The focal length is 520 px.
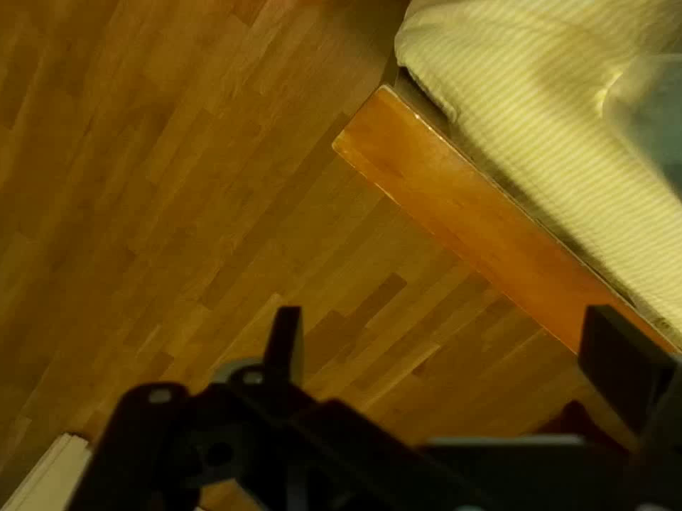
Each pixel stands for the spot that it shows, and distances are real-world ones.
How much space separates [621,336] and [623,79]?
1.305 ft

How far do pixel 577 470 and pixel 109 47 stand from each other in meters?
1.587

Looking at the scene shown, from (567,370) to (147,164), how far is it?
1.426m

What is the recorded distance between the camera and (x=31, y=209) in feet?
5.461

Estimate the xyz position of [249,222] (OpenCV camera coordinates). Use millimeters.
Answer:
(-273, -98, 1554)

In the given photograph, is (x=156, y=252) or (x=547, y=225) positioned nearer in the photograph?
(x=547, y=225)

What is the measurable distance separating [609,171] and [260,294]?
1.302 meters

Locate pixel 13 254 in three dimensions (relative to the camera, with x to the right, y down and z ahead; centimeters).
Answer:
(-109.6, -0.3, 176.3)

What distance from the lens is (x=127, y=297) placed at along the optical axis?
5.792 feet

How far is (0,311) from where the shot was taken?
1898mm

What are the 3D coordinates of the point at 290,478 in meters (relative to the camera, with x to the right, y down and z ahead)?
(-0.009, 0.041, 0.096)

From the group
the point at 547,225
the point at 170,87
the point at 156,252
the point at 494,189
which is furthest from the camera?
the point at 156,252

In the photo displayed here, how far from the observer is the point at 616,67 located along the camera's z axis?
0.453 m

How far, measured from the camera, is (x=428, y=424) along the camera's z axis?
1.818 metres

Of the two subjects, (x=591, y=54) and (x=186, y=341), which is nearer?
(x=591, y=54)

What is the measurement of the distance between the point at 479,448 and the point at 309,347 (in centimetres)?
166.9

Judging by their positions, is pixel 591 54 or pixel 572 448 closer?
pixel 572 448

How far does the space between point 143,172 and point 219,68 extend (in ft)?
1.293

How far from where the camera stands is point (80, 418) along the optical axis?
2109 mm

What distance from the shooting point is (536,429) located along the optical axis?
175.1 centimetres

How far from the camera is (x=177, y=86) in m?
1.417

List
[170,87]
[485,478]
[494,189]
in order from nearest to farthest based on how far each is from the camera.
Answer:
[485,478] → [494,189] → [170,87]

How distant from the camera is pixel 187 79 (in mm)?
1403
